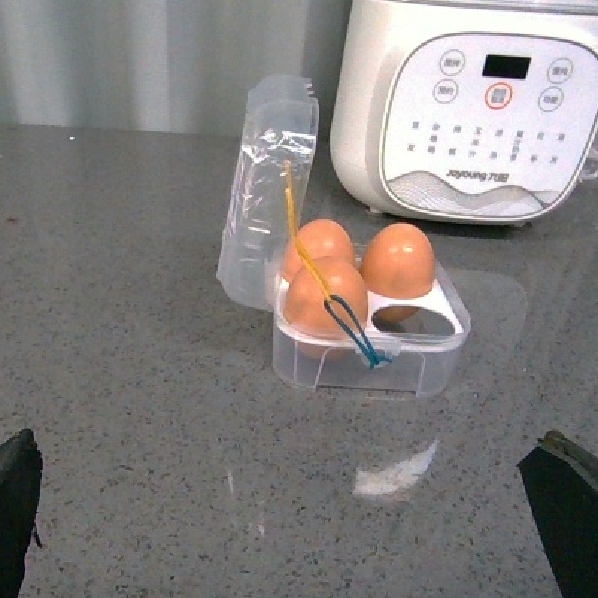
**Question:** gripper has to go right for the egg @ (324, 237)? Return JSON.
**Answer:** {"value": true}

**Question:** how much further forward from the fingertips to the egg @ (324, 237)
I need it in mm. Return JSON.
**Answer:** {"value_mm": 235}

